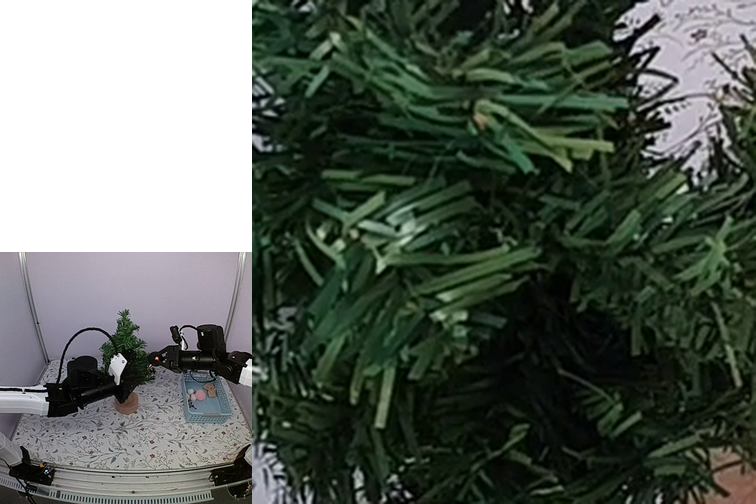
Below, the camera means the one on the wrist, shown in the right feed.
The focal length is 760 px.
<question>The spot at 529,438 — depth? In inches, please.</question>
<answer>6.5 inches, roughly.</answer>
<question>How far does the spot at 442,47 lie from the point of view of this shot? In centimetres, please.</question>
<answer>Roughly 11.3 centimetres from the viewpoint.</answer>
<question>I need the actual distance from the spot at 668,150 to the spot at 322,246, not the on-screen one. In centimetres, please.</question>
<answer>45.6 centimetres or so.</answer>
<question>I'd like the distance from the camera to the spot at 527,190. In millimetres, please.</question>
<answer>It's about 155 millimetres away.</answer>
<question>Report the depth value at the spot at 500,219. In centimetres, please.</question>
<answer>About 14.2 centimetres.</answer>
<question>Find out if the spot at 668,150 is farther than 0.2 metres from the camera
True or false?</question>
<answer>true</answer>
